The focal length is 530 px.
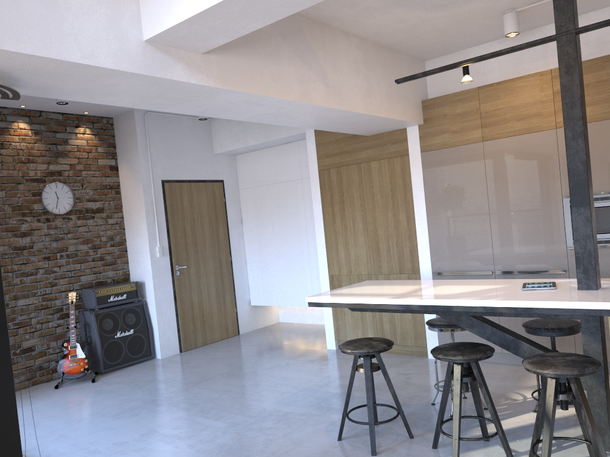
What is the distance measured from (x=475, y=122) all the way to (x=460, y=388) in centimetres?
261

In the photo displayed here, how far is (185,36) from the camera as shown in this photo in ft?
8.63

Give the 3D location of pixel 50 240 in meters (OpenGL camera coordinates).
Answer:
(-2.79, -0.04, -5.80)

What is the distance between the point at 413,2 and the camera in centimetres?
361

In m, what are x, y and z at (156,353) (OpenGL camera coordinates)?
(-1.77, -1.39, -6.30)

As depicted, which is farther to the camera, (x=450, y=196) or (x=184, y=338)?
(x=184, y=338)

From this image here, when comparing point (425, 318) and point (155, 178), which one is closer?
point (425, 318)

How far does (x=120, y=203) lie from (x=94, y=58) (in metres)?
4.27

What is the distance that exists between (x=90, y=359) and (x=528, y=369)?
15.8 ft

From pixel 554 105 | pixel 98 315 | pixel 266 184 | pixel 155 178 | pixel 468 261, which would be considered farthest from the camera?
pixel 266 184

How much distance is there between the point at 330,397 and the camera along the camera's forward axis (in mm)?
4304

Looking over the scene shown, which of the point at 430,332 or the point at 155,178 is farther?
the point at 155,178

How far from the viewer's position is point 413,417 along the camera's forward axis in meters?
3.71

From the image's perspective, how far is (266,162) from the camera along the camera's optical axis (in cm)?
702

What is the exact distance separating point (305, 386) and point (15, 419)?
2.57 meters

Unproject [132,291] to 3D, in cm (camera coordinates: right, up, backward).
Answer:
(-202, -64, -619)

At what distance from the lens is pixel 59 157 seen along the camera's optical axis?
5930 millimetres

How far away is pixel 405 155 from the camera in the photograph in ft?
16.8

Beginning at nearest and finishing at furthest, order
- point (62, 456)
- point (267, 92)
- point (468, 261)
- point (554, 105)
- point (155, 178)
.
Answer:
point (267, 92) → point (62, 456) → point (554, 105) → point (468, 261) → point (155, 178)

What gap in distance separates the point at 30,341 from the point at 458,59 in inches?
203

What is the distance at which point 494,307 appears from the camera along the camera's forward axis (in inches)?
115

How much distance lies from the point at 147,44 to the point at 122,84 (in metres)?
0.26

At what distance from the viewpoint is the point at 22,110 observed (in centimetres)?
565
